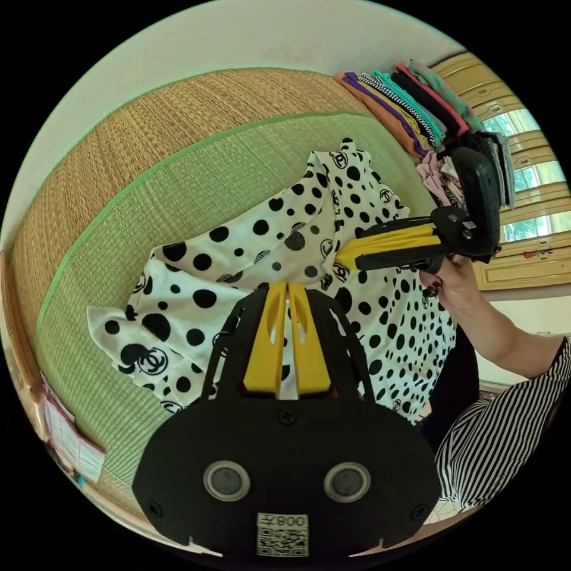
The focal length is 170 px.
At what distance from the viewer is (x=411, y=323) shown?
29.6 cm

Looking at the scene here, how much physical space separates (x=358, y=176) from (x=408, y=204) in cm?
19.9

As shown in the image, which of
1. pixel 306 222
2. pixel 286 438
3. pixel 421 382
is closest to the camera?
pixel 286 438

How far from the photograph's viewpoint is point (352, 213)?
0.817ft

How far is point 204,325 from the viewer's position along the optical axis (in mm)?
160

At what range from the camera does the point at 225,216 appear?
19.1cm

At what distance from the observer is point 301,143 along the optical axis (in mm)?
230

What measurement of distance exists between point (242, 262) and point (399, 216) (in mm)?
346

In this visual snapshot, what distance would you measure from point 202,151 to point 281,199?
146mm

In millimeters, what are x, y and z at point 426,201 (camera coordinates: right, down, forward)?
(456, -294, 388)

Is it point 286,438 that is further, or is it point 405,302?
point 405,302

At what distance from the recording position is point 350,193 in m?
0.250

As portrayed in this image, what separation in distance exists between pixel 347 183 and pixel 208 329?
31.1 centimetres

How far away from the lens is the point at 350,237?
0.781ft

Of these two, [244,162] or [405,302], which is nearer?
[244,162]

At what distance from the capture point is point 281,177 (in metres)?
0.217

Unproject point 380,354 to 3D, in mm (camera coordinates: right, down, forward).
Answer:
(162, 111, 253)

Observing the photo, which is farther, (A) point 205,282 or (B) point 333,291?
(B) point 333,291

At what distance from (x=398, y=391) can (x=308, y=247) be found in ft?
1.190

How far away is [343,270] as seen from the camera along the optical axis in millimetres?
228

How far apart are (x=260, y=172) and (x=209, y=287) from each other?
17.9cm

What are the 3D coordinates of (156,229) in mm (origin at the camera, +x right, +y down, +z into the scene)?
(-163, -76, 160)

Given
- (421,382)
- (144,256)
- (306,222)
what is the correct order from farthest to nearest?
(421,382)
(306,222)
(144,256)
